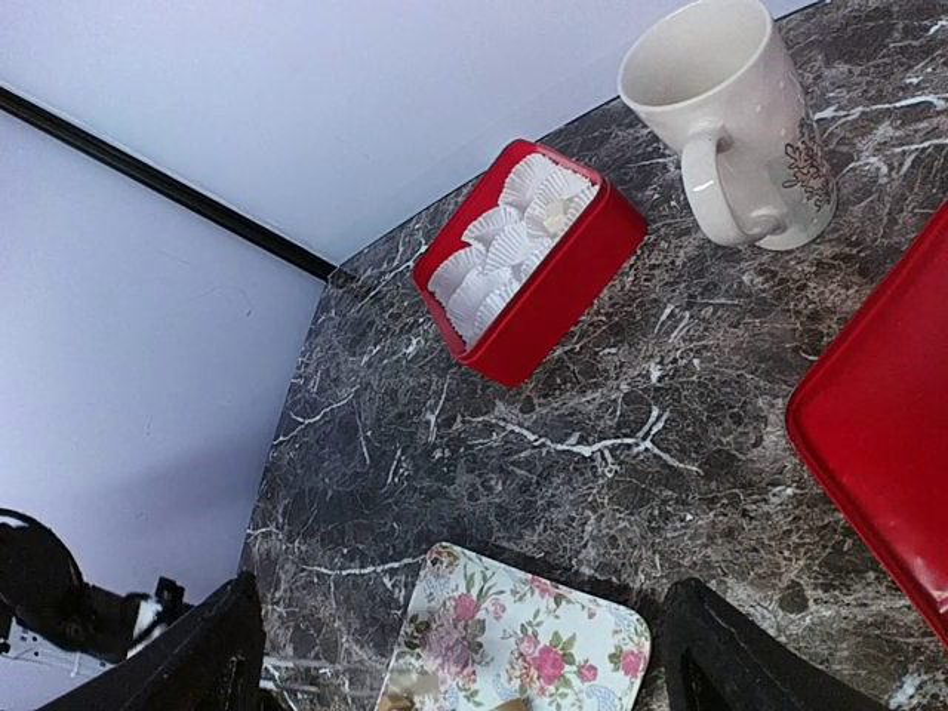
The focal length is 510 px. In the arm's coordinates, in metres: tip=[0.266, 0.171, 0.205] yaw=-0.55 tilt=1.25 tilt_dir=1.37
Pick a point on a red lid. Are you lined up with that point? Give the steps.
Red lid: pixel (882, 430)
Going straight down, the gripper lands at: (752, 624)
Gap right in the picture: about 0.094 m
Gap up in the picture: about 0.069 m
Picture right, in the arm's axes = (cos(yaw), sin(yaw)) = (cos(-0.55), sin(-0.55)) = (0.853, -0.523)
Picture up, in the arm's axes = (-sin(yaw), cos(yaw)) = (0.523, 0.853)
Move = gap right * picture right + gap up * picture up = 0.094 * (0.853, -0.523) + 0.069 * (0.523, 0.853) = (0.116, 0.010) m
Target = tip + move = (0.266, 0.171) + (0.116, 0.010) = (0.382, 0.181) m
Distance to move = sqrt(0.116^2 + 0.010^2) = 0.116 m
Lined up (within 0.02 m)? 0.116 >= 0.02, so no
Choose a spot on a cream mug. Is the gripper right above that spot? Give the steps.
Cream mug: pixel (736, 125)
Going straight down, the gripper lands at: (752, 624)
Gap right in the picture: about 0.099 m (measured parallel to the ground, though from here the point appears left of the landing spot)
Gap up in the picture: about 0.185 m
Picture right, in the arm's axes = (cos(yaw), sin(yaw)) = (cos(-0.55), sin(-0.55)) = (0.853, -0.523)
Picture up, in the arm's axes = (-sin(yaw), cos(yaw)) = (0.523, 0.853)
Move = gap right * picture right + gap up * picture up = 0.099 * (0.853, -0.523) + 0.185 * (0.523, 0.853) = (0.181, 0.106) m
Target = tip + move = (0.266, 0.171) + (0.181, 0.106) = (0.447, 0.277) m
Distance to move = sqrt(0.181^2 + 0.106^2) = 0.210 m
Lined up (within 0.02 m)? 0.210 >= 0.02, so no
